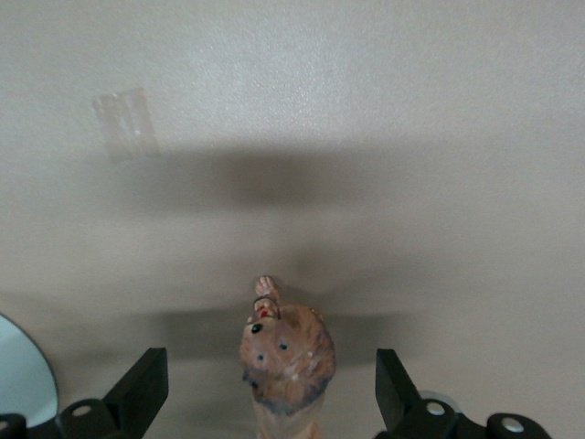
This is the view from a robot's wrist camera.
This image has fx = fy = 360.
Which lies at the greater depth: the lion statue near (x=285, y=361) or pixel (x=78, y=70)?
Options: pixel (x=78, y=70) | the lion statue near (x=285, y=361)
pixel (x=78, y=70)
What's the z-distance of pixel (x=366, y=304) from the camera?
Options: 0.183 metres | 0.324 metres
0.183 metres
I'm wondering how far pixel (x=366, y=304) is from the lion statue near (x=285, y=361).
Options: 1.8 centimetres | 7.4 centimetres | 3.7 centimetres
7.4 centimetres
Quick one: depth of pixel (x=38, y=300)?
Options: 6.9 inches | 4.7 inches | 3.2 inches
6.9 inches
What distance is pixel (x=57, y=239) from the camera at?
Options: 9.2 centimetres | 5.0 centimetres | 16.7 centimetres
16.7 centimetres
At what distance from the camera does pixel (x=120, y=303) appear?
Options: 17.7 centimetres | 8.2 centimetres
17.7 centimetres
